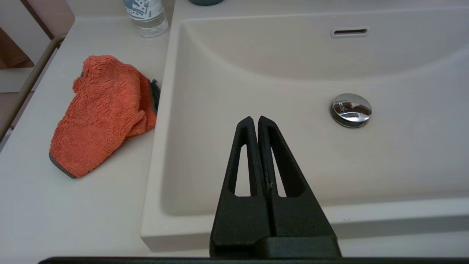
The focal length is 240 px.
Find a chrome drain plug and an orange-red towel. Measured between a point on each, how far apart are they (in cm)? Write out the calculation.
Chrome drain plug: pixel (351, 109), depth ≈ 41.8 cm
Orange-red towel: pixel (100, 111), depth ≈ 29.4 cm
Offset in the image plane ≈ 37.0 cm
Depth offset = 41.8 - 29.4 = 12.4 cm
Total distance = sqrt(offset in the image plane^2 + depth offset^2) = sqrt(37.0^2 + 12.4^2) = 39.0 cm
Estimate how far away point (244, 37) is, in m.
0.419
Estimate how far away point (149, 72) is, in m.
0.409
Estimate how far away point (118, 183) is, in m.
0.299
